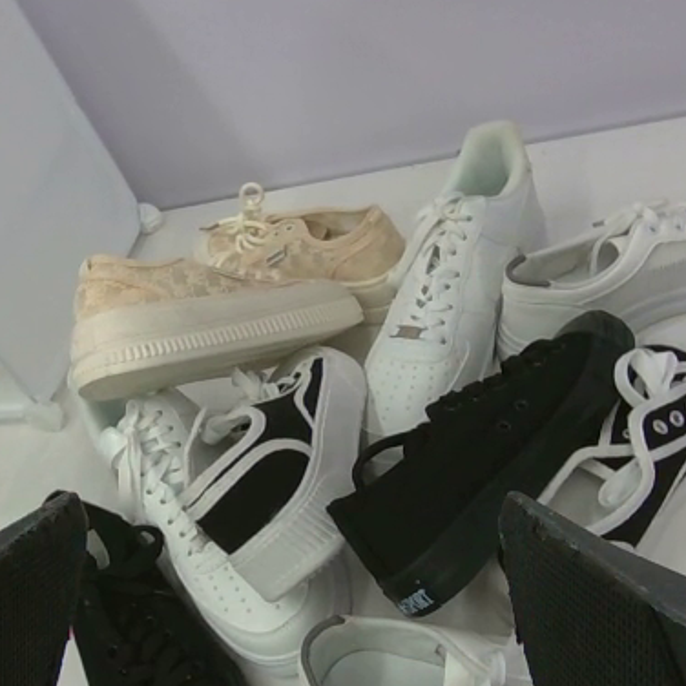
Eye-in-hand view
- width (the black shoe at (493, 438)): 2.8 in
- measured distance the beige shoe at (157, 323) to the white shoe at (652, 263): 13.0 in
- the black shoe at (493, 438) vs the white shoe at (652, 263) closest: the black shoe
- the beige shoe at (157, 323) distance from lens: 17.8 in
